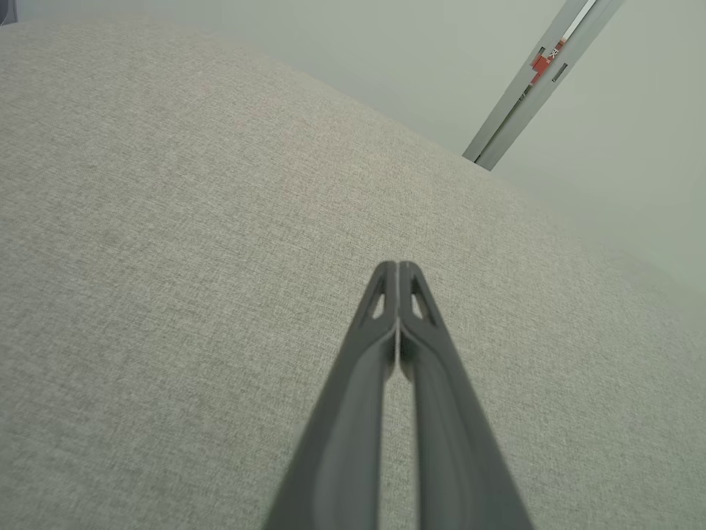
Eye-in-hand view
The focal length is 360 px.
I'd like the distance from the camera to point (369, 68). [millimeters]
~681 millimeters
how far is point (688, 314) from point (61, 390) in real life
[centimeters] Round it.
~58 centimeters
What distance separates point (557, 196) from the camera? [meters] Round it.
~0.77 meters
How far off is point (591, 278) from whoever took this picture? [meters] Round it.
~0.34 meters
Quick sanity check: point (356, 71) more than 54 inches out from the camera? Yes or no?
no
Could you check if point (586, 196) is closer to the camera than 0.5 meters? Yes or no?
no
